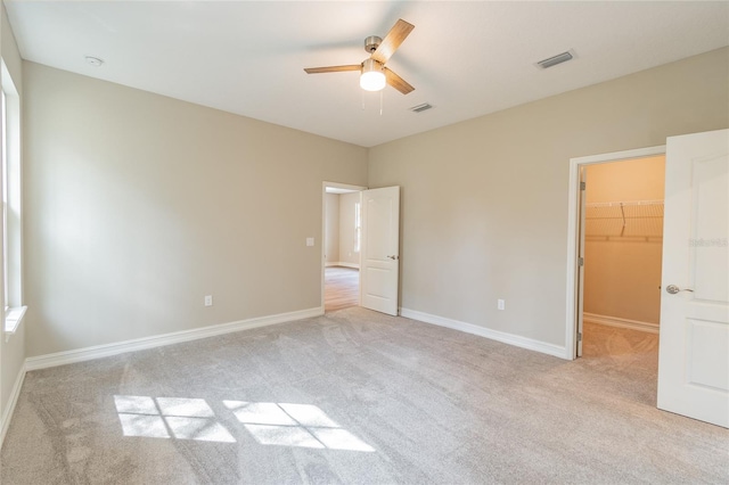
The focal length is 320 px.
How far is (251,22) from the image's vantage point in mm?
2311

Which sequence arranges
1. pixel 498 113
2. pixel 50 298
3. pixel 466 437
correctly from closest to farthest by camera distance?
1. pixel 466 437
2. pixel 50 298
3. pixel 498 113

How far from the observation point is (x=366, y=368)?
3.12 m

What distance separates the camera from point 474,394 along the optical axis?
263 centimetres

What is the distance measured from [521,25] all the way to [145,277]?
425 centimetres

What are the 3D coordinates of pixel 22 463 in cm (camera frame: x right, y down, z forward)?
(-191, 124, 178)

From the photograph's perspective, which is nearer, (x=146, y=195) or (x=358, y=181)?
(x=146, y=195)

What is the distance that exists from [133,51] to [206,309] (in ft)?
9.04

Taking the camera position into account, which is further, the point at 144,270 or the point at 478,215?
the point at 478,215

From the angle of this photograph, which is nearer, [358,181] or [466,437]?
[466,437]

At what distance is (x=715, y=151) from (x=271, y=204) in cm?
440

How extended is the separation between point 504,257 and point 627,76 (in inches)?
83.6

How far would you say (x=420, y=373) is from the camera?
9.86 ft

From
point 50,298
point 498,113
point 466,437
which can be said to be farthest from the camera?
point 498,113

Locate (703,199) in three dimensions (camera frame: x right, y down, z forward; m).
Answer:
(2.44, -0.31, 2.29)

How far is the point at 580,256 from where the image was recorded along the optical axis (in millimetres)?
3461

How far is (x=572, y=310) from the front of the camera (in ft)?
11.1

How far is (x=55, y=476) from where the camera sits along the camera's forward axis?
67.1 inches

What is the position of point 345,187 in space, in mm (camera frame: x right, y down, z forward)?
(-319, -937, 5398)

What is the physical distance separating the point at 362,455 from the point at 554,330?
267 centimetres

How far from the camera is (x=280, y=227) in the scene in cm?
460

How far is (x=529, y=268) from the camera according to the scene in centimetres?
372

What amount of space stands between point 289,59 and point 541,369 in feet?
12.3
